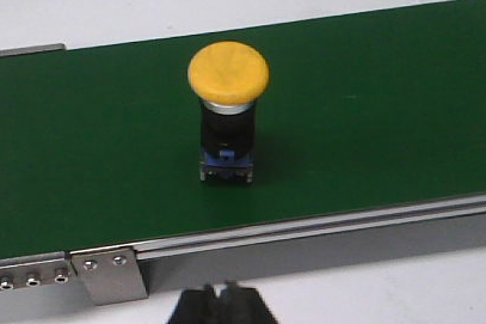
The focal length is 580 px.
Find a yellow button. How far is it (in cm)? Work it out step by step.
Location: (229, 74)
Edge pixels: (188, 72), (268, 72)
Apparent size = 268 - 188 = 80 px
Actual size: about 3.7 cm
Distance from the camera = focal length * actual size / apparent size = 580 * 3.7 / 80 = 26.8 cm
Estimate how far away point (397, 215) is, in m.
0.328
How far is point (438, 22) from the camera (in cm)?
39.4
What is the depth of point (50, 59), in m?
0.387
